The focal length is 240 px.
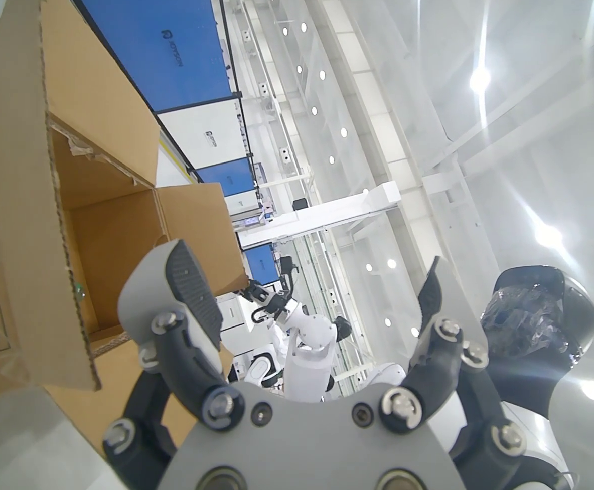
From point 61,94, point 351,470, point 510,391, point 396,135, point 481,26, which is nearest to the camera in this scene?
point 351,470

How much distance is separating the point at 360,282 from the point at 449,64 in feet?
16.68

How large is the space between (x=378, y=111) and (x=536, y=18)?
104.92 inches

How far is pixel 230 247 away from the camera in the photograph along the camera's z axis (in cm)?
50.1

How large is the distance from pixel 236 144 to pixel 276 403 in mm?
4015

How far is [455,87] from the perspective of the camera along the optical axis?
3.51 metres

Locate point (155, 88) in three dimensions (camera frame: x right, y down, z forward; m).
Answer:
(-1.464, -1.610, 2.465)

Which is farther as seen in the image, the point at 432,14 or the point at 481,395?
the point at 432,14

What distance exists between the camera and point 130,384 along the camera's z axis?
7.91 inches

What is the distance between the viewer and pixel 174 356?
0.240ft

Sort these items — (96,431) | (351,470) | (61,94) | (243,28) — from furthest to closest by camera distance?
(243,28) → (61,94) → (96,431) → (351,470)

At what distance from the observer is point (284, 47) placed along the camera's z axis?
253.35 inches

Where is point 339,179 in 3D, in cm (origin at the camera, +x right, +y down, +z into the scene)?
(111.9, -171.6, 624.3)

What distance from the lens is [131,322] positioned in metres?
0.08

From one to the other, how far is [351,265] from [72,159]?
22.158ft

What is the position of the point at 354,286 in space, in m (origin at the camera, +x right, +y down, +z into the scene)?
(1.624, 1.171, 6.668)

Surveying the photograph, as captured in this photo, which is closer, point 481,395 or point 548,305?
point 481,395

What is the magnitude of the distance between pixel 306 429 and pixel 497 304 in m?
0.57

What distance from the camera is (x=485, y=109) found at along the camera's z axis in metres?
3.29

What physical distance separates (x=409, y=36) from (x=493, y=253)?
4012mm

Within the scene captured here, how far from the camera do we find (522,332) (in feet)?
1.24

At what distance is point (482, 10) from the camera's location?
279.9cm
